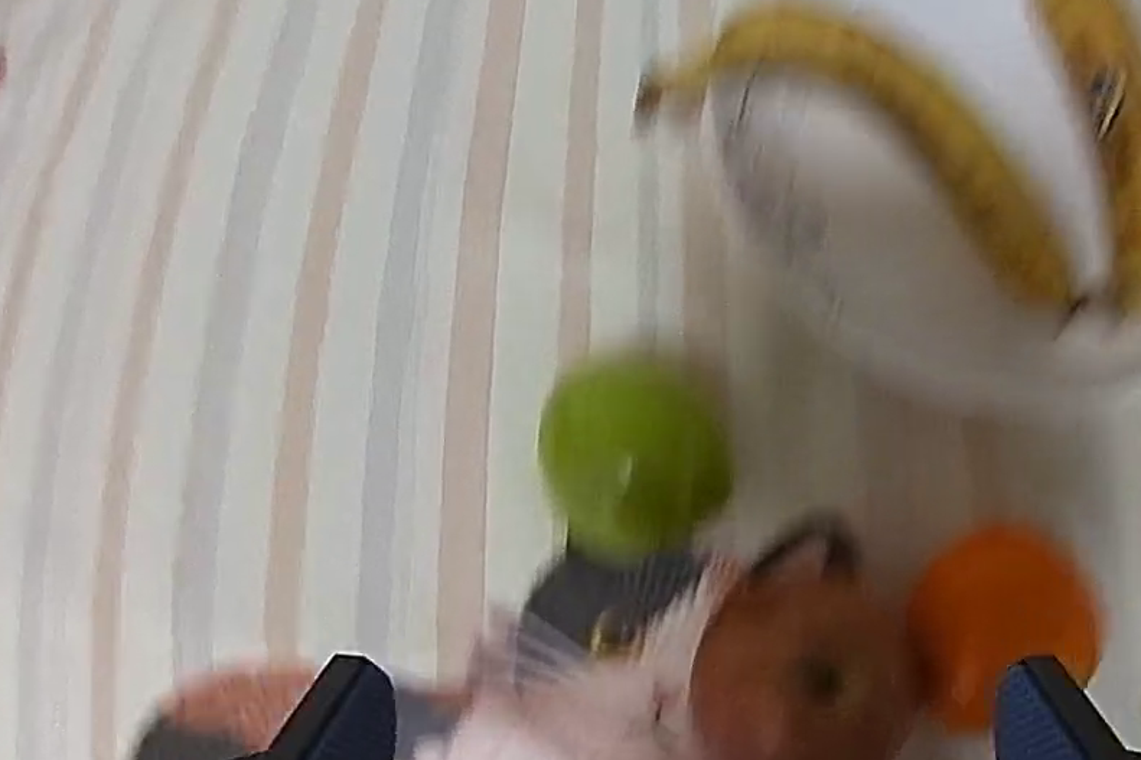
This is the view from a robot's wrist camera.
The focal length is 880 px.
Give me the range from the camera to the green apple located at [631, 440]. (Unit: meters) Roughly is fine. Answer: approx. 0.24 meters
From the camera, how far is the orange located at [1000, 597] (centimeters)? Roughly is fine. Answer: approx. 23 centimeters
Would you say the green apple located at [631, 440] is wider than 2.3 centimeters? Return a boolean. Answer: true
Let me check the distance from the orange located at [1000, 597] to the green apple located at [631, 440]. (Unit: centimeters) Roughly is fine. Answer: approx. 11 centimeters
